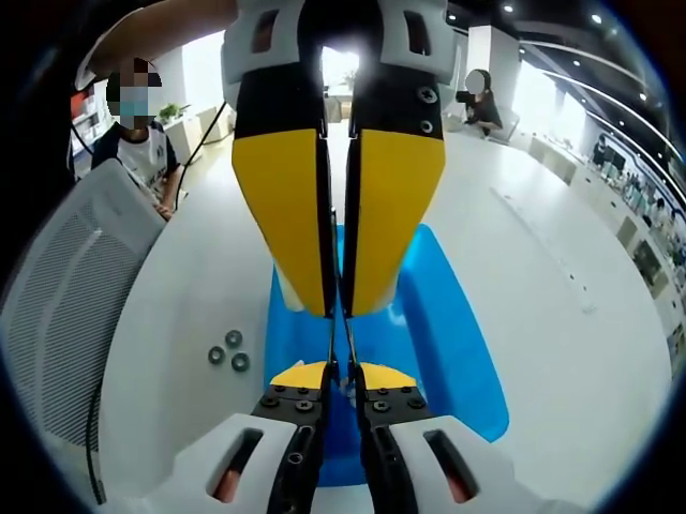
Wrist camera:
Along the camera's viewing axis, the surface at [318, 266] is 0.054 m out.
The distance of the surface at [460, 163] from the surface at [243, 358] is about 0.537 m.
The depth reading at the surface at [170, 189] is 0.641 m.
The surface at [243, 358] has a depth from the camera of 0.148 m.
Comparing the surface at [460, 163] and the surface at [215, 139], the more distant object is the surface at [215, 139].
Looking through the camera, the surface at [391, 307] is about 0.181 m away.
